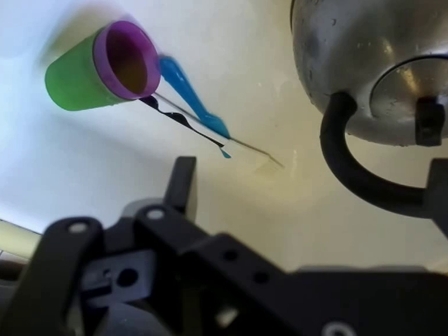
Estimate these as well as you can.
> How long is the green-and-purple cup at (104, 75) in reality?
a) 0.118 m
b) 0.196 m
a
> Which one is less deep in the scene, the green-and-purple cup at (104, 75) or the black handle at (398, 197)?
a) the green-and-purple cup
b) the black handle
b
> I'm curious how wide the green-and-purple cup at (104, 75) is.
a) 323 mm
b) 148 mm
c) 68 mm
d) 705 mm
c
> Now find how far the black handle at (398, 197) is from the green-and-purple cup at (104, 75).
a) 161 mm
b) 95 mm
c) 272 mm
c
